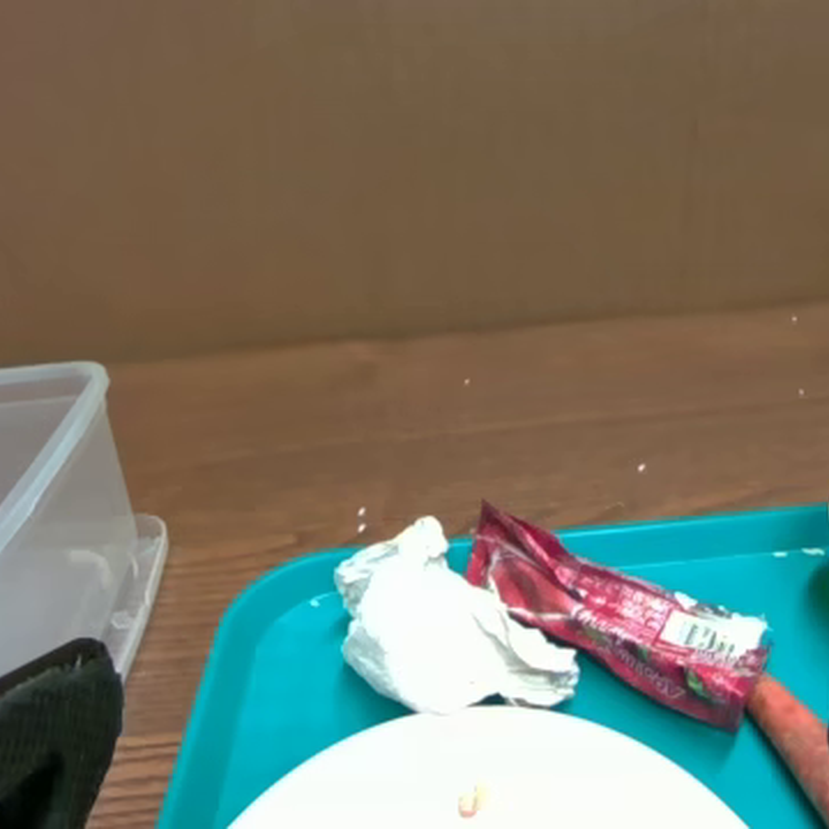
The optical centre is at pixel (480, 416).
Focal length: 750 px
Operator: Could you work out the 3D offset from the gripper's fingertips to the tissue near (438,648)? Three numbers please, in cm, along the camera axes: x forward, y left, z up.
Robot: (18.5, 1.5, -5.3)
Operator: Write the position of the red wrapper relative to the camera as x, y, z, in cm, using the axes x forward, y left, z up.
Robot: (29.7, -7.9, -9.1)
